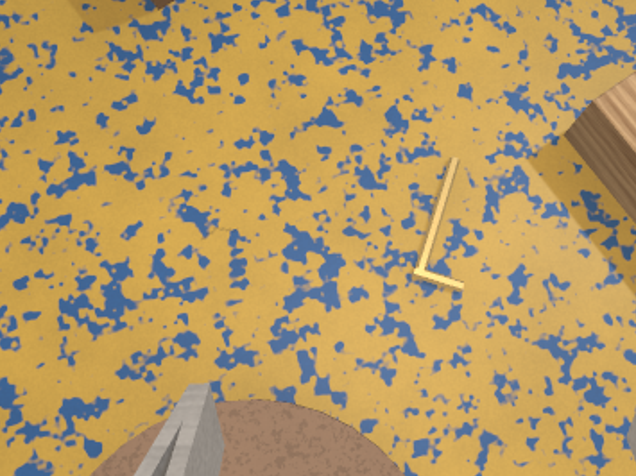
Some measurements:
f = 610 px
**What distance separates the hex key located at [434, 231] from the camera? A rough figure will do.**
16 cm

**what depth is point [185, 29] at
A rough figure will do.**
18 cm

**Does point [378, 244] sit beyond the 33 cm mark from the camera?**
nope

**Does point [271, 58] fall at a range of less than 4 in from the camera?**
nope

